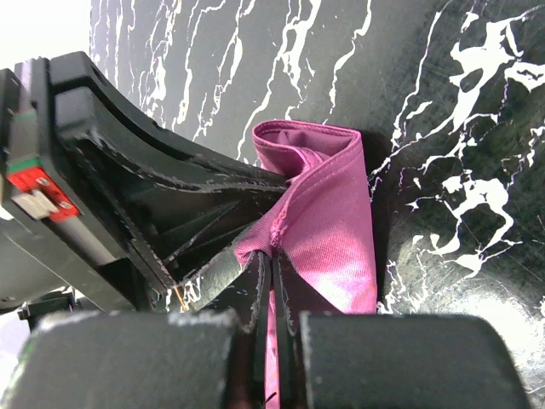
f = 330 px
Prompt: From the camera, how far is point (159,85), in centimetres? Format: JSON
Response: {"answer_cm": 33.3}

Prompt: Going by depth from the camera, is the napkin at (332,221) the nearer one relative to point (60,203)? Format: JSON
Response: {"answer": false}

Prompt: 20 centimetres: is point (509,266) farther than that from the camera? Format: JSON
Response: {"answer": false}

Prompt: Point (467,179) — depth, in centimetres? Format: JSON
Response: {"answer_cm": 13.7}

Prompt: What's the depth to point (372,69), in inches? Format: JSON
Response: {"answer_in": 6.3}

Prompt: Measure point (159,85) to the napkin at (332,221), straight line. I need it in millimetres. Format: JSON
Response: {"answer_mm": 262}

